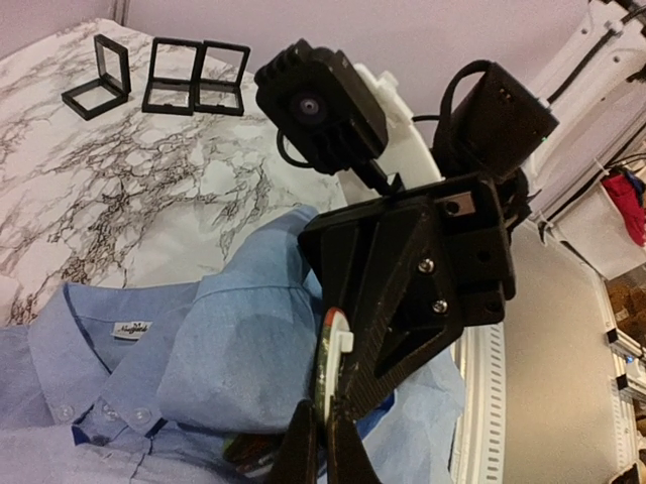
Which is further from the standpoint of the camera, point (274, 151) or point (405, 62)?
point (405, 62)

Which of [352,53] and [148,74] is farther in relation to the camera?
[352,53]

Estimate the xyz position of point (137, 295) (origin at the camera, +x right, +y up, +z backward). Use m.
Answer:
(-0.148, -0.047, -0.251)

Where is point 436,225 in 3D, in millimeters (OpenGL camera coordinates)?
(47, 5, -133)

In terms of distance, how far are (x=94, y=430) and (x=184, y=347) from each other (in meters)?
0.112

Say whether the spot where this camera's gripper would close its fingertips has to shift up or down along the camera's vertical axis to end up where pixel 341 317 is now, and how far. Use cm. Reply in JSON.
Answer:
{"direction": "up", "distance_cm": 2.7}

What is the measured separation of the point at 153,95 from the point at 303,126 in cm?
38.3

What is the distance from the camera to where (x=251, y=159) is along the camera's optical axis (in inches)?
15.89

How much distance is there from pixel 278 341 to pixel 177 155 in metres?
0.304

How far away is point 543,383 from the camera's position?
382mm

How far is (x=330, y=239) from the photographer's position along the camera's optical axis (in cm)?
15.0

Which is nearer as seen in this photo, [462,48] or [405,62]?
[462,48]

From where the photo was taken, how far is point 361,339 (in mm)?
106

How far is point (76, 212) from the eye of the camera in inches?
10.66

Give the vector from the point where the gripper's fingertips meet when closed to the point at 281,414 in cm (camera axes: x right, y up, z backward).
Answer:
(-1.4, -0.9, -1.6)

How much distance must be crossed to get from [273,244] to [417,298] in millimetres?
71

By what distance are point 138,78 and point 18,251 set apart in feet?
1.036

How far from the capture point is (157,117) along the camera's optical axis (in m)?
0.387

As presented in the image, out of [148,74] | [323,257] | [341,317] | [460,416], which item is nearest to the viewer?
[341,317]

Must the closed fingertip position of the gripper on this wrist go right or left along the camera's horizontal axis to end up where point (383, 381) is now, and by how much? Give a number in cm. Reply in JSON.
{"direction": "right", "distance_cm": 2.1}

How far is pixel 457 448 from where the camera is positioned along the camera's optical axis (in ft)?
0.942

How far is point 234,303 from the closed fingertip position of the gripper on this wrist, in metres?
0.065

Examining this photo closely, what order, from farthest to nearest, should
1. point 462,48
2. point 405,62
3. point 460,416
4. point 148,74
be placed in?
point 405,62, point 462,48, point 148,74, point 460,416

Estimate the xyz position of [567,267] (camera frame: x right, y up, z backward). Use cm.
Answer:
(53.3, -6.5, -60.9)

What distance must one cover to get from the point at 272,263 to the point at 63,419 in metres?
0.173

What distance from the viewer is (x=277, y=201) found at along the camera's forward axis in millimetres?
380

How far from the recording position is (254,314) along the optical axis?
0.450 ft
